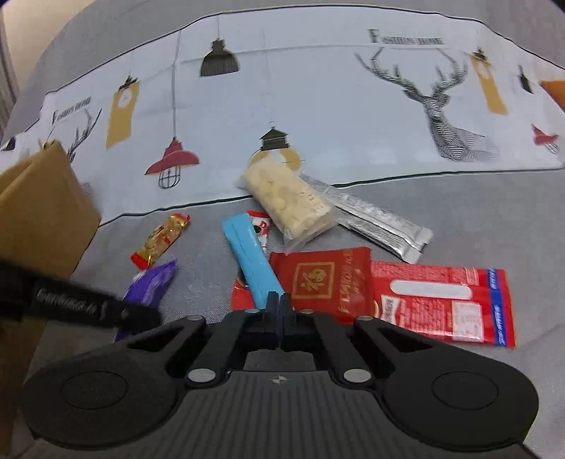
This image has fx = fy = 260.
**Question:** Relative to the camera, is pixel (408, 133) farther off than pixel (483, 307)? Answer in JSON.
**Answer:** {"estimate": true}

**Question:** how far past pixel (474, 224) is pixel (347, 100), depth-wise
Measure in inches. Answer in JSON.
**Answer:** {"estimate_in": 4.3}

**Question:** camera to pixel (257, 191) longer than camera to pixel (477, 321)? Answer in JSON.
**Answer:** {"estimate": true}

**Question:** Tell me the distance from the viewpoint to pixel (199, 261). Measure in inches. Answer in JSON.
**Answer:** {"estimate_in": 8.8}

